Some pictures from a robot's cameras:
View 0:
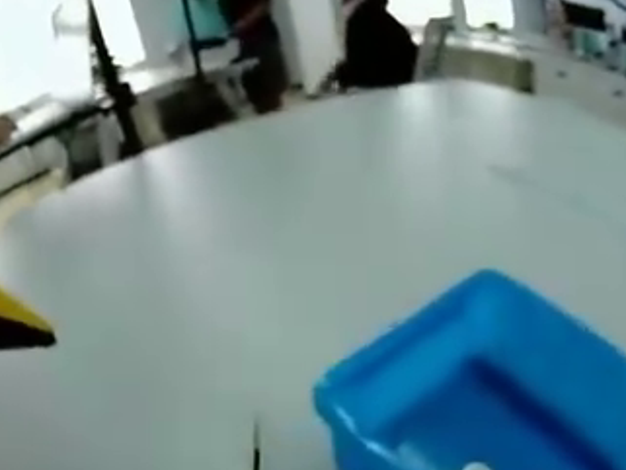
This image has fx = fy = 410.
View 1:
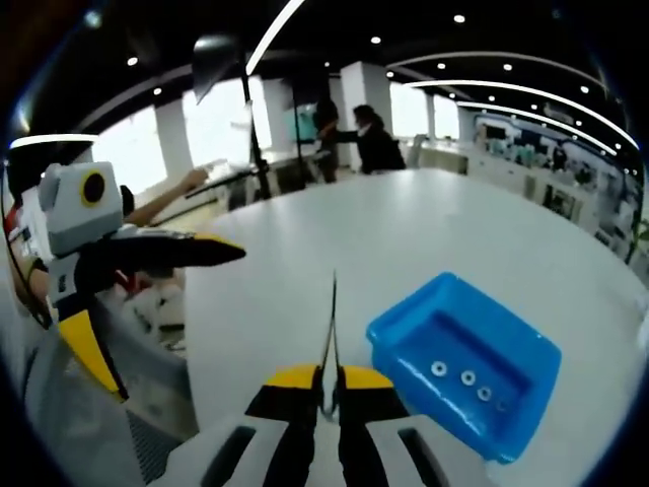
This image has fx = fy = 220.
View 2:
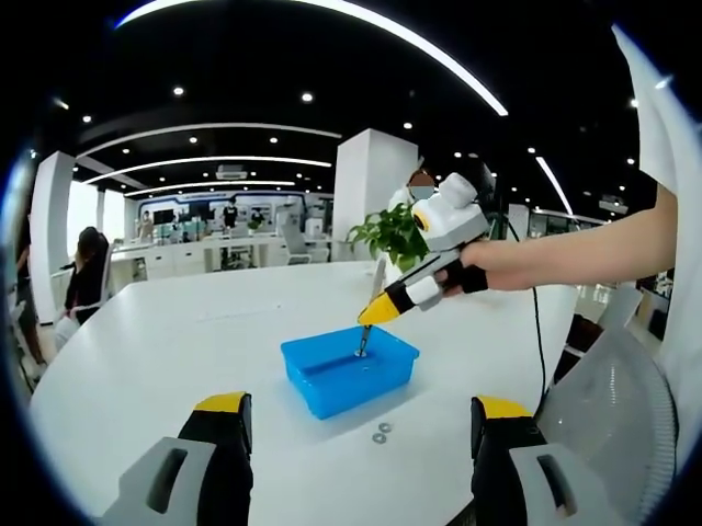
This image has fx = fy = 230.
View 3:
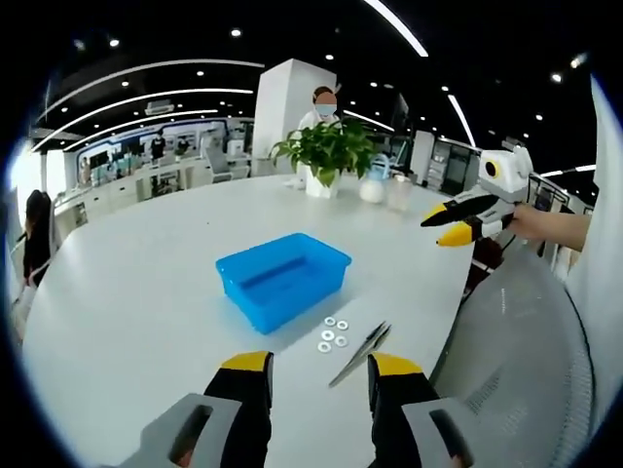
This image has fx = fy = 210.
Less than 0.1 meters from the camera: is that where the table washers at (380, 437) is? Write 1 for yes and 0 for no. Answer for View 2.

0

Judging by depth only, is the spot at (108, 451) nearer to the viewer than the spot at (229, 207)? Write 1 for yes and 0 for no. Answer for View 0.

1

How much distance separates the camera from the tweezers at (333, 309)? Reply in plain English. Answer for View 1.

Relative to the camera, the tweezers at (333, 309) sit at a depth of 0.260 meters.

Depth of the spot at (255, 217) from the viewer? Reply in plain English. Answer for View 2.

The depth at the spot at (255, 217) is 4.527 meters.

